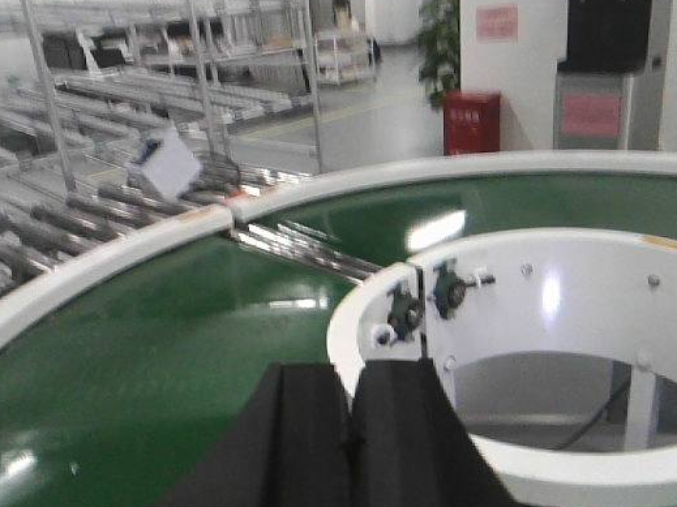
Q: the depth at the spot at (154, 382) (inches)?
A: 33.4
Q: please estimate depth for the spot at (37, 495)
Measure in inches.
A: 26.9
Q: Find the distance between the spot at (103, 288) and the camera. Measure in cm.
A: 113.9
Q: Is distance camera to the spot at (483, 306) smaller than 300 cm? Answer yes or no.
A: Yes
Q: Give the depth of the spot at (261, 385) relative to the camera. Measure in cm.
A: 11.5
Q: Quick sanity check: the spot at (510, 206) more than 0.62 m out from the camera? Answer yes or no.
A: Yes
